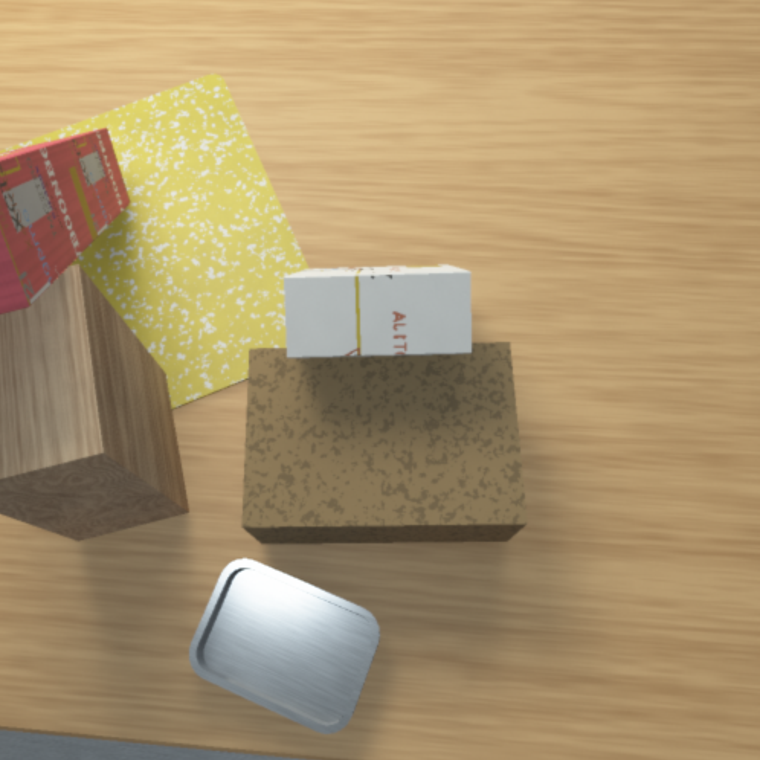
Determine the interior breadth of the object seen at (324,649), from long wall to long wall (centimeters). 5.2 cm.
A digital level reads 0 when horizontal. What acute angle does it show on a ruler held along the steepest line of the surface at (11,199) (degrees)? 90 degrees.
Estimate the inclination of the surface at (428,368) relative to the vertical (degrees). 90 degrees.
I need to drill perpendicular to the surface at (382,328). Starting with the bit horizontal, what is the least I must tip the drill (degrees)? 61 degrees.
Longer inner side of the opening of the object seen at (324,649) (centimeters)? 7.7 cm.
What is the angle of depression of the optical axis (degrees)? 71 degrees.
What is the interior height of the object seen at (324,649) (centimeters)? 1.6 cm.
